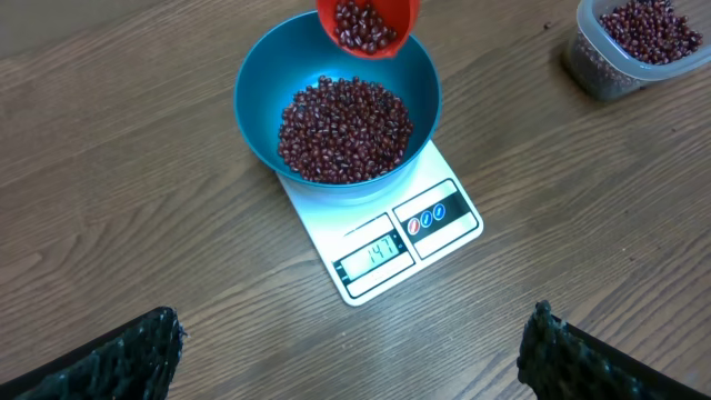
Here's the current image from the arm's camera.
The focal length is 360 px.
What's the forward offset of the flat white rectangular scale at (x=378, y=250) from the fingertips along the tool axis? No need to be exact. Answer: 8 in
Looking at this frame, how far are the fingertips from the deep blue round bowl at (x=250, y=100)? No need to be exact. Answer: 10 in
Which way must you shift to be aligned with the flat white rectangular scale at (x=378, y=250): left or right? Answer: right
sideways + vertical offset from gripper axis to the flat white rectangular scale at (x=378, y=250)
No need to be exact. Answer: 1 in right, then 5 in down
